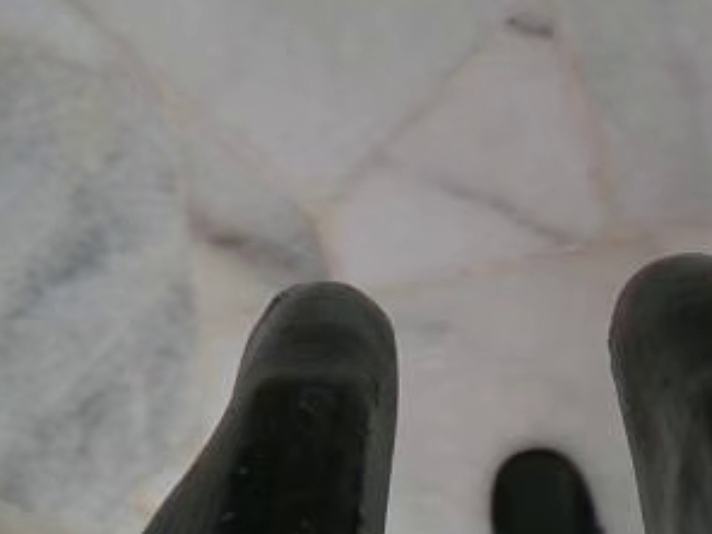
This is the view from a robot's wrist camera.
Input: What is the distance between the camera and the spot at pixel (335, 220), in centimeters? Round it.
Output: 69 cm
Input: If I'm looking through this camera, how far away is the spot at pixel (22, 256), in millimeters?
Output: 732 mm
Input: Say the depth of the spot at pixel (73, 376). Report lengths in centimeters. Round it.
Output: 72 cm
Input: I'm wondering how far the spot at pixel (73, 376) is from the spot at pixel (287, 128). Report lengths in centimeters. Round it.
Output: 23 cm
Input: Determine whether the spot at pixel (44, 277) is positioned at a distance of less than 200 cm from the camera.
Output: yes
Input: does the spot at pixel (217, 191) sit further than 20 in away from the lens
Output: yes
